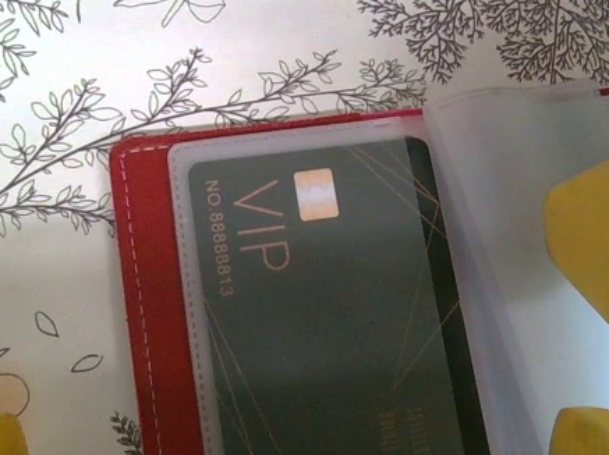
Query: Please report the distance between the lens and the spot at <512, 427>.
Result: 118 millimeters
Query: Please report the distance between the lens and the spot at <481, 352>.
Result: 120 millimeters
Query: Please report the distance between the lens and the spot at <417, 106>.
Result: 135 millimeters
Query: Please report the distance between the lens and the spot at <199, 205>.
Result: 116 millimeters
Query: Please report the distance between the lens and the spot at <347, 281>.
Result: 116 millimeters
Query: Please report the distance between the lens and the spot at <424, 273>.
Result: 119 millimeters
